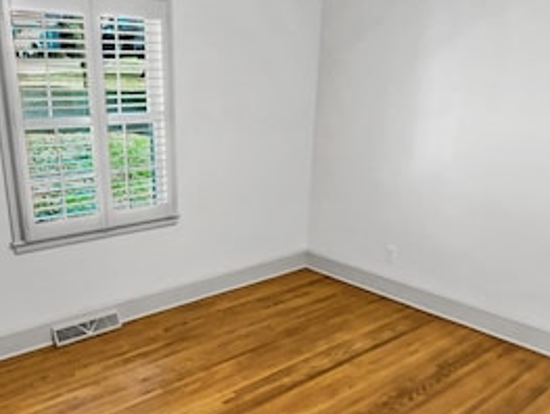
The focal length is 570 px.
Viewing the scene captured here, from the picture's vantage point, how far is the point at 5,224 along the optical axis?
9.90 feet

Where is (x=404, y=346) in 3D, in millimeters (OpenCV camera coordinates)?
(778, 873, 3532)

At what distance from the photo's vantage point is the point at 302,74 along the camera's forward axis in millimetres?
4476

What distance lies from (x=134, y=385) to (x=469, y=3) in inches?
118

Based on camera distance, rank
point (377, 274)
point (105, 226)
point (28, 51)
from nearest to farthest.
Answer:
point (28, 51), point (105, 226), point (377, 274)

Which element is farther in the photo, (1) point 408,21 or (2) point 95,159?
(1) point 408,21

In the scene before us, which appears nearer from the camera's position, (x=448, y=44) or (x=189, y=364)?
(x=189, y=364)

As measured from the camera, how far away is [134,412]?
2668 millimetres

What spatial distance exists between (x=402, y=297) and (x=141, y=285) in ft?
6.24

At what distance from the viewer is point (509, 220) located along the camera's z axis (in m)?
3.70

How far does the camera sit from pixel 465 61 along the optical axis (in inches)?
148

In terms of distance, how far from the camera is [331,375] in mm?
3131

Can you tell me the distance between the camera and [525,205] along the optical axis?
3.62m

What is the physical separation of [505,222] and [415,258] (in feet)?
2.26

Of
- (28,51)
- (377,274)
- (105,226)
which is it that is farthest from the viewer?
(377,274)

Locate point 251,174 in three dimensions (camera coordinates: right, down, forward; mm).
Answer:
(-200, -225, 4313)

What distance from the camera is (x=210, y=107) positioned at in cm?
391

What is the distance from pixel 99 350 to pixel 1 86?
158cm

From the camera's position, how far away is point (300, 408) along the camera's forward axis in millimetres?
2790

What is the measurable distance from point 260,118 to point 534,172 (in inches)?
72.2

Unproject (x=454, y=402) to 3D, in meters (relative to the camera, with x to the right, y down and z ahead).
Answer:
(0.90, 1.02, 2.94)

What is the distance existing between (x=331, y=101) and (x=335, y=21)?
0.56 metres
